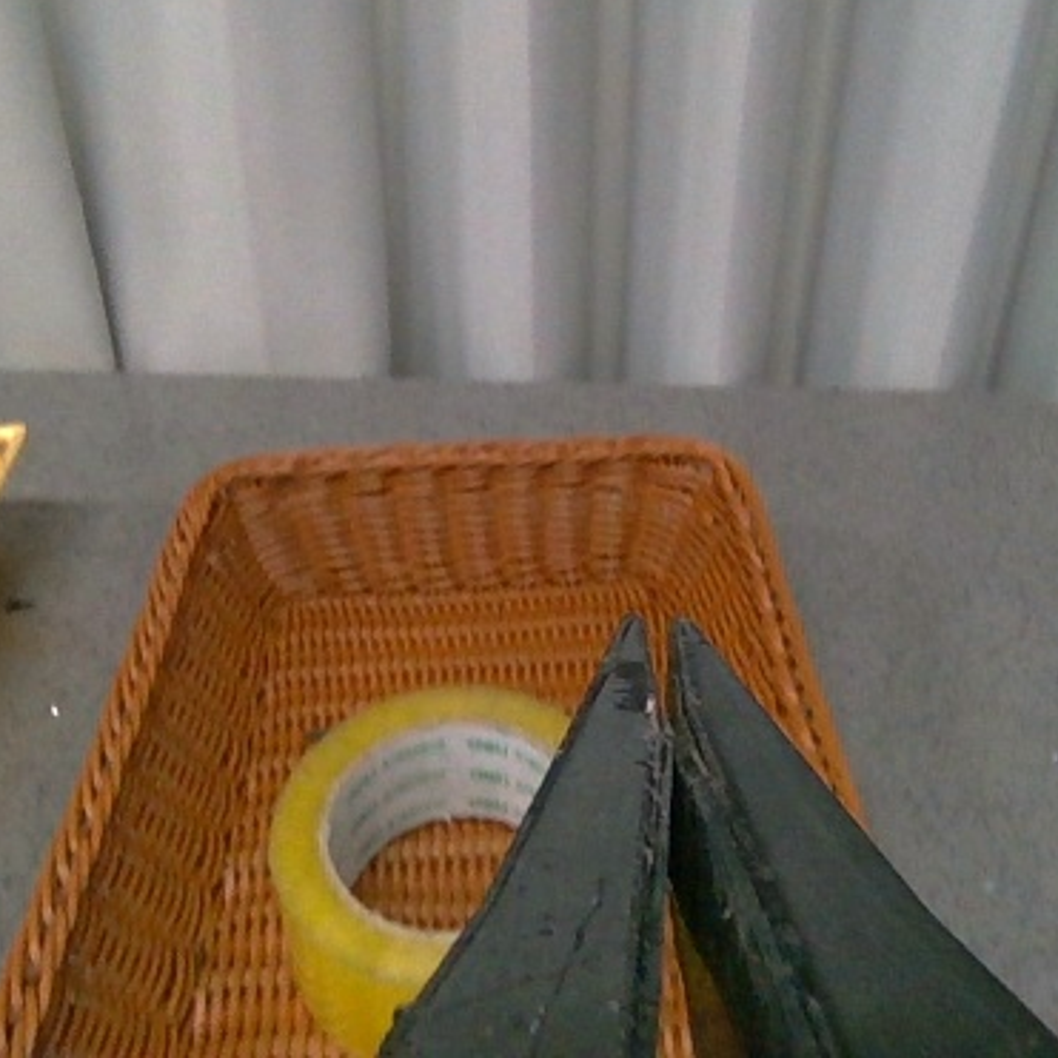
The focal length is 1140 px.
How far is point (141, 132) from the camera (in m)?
0.63
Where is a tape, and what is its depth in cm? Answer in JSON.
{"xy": [383, 828], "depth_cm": 38.8}
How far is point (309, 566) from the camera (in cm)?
50.9
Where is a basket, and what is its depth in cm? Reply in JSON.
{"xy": [189, 657], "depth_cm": 42.8}
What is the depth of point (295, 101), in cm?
61.2
